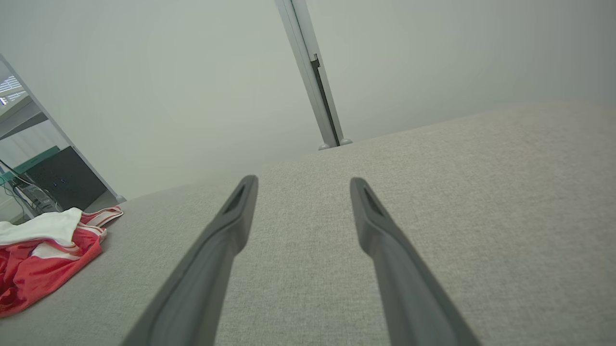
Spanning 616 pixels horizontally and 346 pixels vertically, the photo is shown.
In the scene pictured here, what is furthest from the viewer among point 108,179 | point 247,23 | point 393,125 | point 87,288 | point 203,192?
point 108,179

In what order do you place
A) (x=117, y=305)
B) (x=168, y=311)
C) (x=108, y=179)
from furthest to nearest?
(x=108, y=179) > (x=117, y=305) > (x=168, y=311)

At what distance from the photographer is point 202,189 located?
0.47 metres

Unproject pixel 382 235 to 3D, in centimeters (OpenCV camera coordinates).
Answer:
(2.4, 2.1, 7.5)

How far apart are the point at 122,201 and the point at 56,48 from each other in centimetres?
61.4

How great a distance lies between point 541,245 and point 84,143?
4.188ft

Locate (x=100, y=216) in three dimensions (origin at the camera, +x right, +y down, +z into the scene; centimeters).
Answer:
(-42.2, 9.6, 46.6)

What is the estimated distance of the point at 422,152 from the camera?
1.059ft

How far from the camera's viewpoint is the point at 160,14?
605 mm

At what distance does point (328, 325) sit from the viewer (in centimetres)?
17.5

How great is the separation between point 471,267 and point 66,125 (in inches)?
49.70

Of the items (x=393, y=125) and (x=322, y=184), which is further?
(x=393, y=125)

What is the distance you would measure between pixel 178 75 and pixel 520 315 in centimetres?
84.0

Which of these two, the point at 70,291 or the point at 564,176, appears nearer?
the point at 564,176

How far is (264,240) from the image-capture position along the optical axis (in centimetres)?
27.2

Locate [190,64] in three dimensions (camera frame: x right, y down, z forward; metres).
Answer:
(-0.334, -0.306, 0.663)

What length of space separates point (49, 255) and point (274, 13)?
661 mm

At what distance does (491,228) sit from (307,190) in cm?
20.7

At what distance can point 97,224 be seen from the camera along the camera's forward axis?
45.8cm

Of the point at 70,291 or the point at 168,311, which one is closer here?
the point at 168,311

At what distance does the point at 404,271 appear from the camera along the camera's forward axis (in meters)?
0.06

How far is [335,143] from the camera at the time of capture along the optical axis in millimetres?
734

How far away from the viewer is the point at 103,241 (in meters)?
0.42
